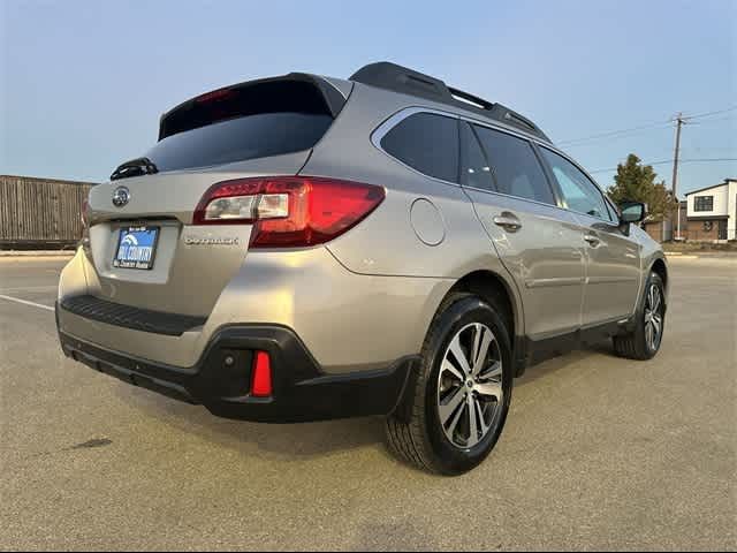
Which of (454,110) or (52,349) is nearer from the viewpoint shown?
(454,110)

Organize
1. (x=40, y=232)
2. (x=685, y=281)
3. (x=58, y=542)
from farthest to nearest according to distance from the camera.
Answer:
1. (x=40, y=232)
2. (x=685, y=281)
3. (x=58, y=542)

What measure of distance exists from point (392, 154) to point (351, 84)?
15.7 inches

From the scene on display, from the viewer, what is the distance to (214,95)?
8.80ft

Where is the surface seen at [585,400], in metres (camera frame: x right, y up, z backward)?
(1.40, -0.80, -3.50)

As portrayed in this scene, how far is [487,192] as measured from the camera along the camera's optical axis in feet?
9.12

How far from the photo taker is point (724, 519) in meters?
2.05

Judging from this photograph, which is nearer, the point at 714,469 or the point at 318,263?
the point at 318,263

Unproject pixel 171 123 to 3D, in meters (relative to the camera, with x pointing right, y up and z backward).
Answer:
(-1.08, 0.83, -2.97)

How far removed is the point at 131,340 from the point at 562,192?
2.82 m

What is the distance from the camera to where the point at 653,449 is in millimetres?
2699

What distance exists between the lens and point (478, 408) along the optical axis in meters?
2.56

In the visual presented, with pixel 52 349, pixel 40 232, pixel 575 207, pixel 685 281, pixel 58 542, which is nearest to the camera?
pixel 58 542

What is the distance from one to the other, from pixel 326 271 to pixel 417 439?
85cm

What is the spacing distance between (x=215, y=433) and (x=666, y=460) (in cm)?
222

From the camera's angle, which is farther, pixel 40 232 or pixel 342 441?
pixel 40 232

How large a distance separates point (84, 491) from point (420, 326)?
1541 mm

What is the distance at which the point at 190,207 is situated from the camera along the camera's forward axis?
208 cm

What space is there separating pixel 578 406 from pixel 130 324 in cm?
263

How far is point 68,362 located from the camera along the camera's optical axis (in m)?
4.36

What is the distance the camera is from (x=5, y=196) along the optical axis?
19703mm

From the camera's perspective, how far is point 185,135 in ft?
8.91

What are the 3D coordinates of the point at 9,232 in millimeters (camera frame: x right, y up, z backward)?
(-13134, 1623, -19922)
